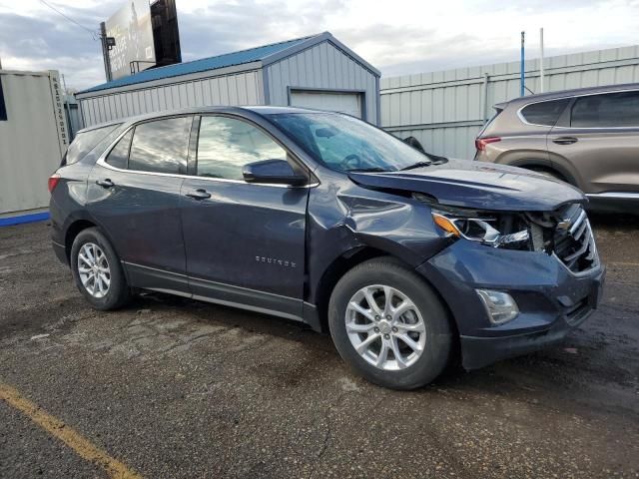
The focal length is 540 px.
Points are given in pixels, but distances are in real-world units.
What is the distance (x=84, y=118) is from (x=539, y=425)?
14129mm

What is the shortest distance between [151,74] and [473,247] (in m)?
12.8

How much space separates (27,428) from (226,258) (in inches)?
60.0

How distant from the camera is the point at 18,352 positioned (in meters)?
3.99

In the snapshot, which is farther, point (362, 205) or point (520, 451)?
point (362, 205)

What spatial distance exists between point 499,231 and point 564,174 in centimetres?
454

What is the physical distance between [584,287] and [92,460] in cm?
267

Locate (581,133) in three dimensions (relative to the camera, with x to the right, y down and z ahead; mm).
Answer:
(3216, -1305, 6676)

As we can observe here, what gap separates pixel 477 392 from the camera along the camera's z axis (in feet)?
10.0

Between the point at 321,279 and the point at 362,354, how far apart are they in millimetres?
503

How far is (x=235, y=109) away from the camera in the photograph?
387cm

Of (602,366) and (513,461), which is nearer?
(513,461)

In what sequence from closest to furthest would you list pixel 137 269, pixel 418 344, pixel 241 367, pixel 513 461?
pixel 513 461
pixel 418 344
pixel 241 367
pixel 137 269

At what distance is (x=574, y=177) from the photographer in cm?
668

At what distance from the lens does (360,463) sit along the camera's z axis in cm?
247

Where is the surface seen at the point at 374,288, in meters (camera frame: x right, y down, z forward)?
(0.31, 0.28, 3.07)

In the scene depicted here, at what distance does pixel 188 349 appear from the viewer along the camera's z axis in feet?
12.7

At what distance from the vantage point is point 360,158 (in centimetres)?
368

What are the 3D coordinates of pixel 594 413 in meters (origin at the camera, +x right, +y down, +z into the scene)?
(1.41, 0.89, 2.78)

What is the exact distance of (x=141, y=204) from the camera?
4.21 meters

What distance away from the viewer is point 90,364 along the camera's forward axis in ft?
12.1

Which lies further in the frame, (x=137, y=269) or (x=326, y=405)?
(x=137, y=269)

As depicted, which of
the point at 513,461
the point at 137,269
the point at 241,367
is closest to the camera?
the point at 513,461
